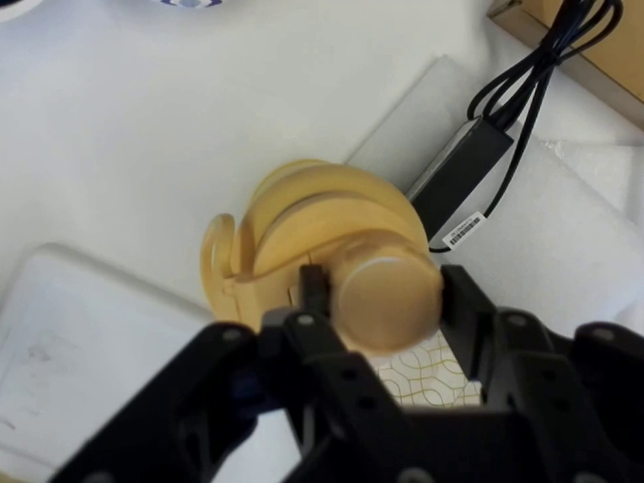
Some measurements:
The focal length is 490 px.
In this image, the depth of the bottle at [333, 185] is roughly 19.7 centimeters.
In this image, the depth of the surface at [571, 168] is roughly 40.5 centimeters.
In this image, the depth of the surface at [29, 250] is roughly 37.6 centimeters.
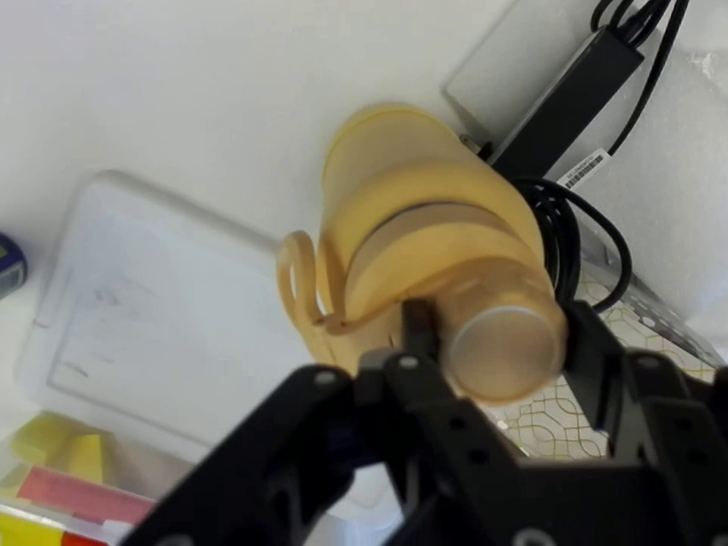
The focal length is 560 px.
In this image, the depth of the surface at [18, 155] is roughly 38.1 centimeters.
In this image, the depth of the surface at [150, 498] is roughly 42.8 centimeters.
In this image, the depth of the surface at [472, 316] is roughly 15.3 centimeters.
